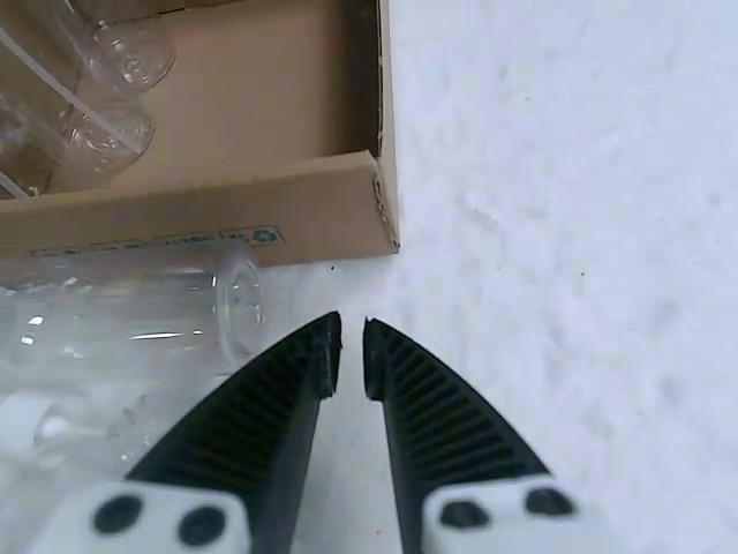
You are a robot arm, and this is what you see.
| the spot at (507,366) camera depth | 16 cm |
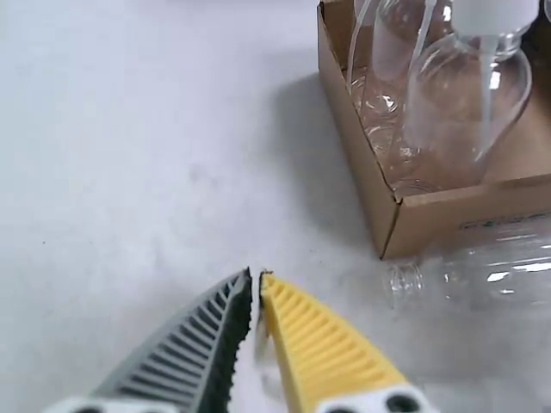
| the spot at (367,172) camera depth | 19 cm |
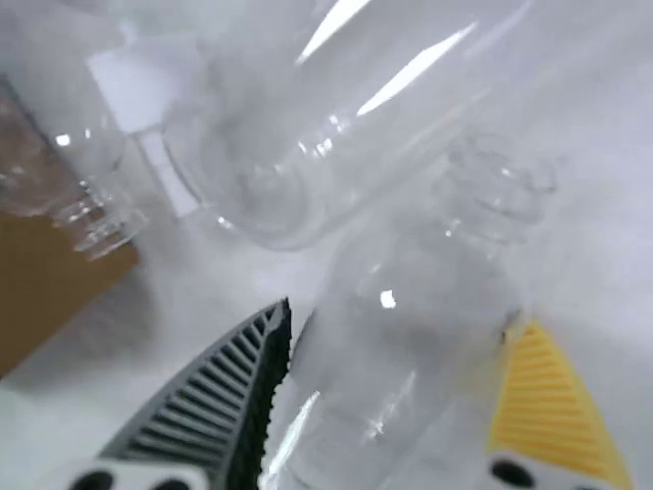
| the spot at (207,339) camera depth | 17 cm |
